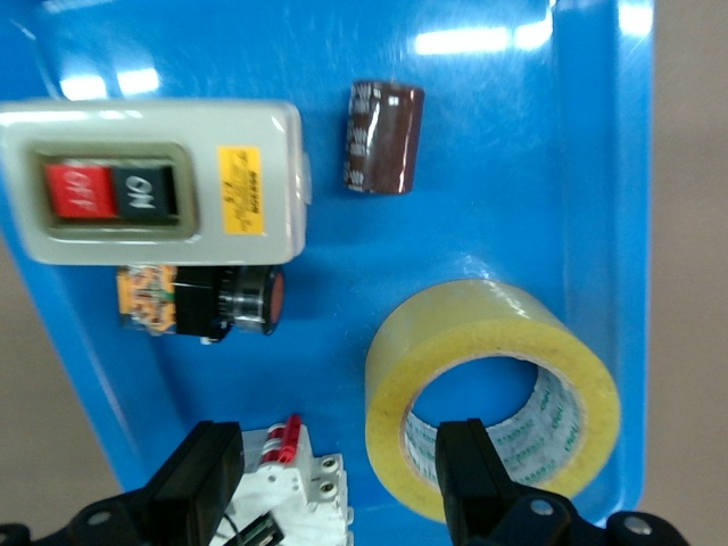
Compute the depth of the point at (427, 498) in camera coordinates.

20 centimeters

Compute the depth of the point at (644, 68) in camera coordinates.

16 centimeters

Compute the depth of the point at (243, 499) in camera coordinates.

21 centimeters

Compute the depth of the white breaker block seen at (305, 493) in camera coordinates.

22 centimeters

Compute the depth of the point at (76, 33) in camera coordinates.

18 centimeters

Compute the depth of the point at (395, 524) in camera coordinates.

25 centimeters

